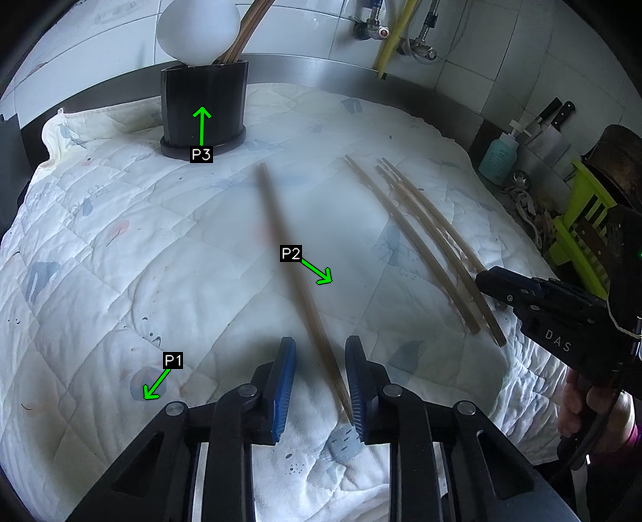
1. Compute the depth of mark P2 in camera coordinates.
16.3 centimeters.
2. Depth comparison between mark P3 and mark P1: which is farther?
Mark P3.
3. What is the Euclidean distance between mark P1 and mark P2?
13.3 centimeters.
